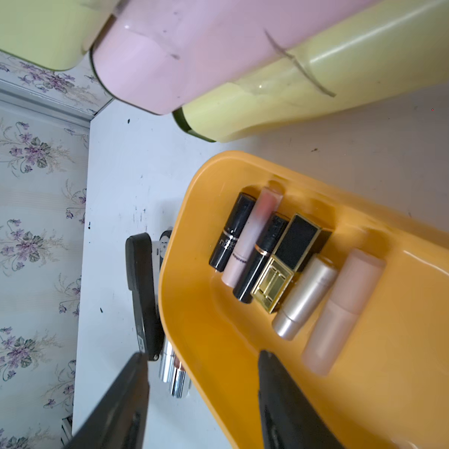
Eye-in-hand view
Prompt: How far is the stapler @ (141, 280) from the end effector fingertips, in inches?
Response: 8.7 in

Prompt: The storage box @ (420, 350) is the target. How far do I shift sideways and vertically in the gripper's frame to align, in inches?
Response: 5.1 in to the right, 1.6 in down

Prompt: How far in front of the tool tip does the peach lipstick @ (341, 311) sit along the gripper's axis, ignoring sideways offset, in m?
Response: 0.059 m

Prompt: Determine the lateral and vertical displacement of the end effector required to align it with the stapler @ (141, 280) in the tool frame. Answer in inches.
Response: 2.8 in to the left, 4.2 in down

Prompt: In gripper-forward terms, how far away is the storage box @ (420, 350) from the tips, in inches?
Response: 1.5 in

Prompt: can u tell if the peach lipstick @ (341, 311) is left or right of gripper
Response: Right

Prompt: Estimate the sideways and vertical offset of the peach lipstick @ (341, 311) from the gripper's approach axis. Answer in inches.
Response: 3.6 in to the right, 1.2 in down

